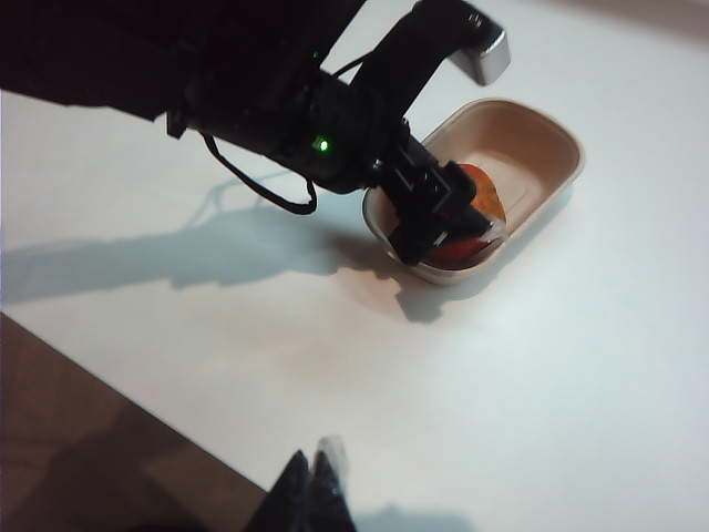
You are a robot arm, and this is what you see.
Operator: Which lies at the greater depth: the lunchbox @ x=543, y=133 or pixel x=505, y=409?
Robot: lunchbox @ x=543, y=133
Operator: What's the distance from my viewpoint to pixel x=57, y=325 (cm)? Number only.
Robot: 39.9
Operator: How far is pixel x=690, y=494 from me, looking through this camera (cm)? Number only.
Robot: 32.3
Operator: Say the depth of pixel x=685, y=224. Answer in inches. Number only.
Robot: 16.9
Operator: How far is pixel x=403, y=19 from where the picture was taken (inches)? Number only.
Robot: 10.9
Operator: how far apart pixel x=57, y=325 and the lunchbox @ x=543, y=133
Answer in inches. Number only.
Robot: 16.9
